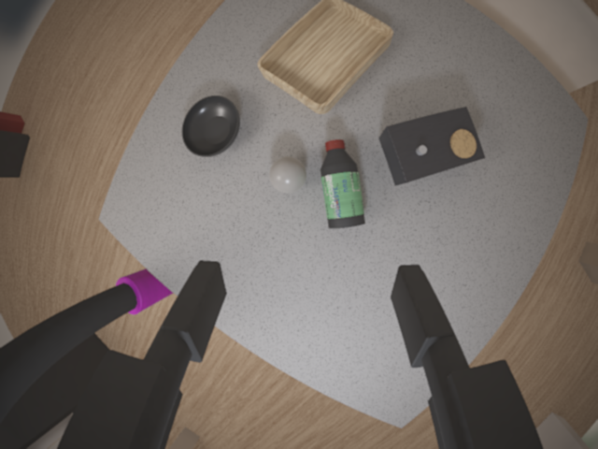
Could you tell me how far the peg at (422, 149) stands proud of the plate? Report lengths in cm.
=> 1.3
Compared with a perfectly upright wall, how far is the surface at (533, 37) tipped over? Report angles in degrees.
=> 0
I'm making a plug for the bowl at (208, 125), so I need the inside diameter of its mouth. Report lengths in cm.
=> 10.6
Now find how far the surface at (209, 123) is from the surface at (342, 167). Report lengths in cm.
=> 26.0
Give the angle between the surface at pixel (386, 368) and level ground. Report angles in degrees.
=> 0
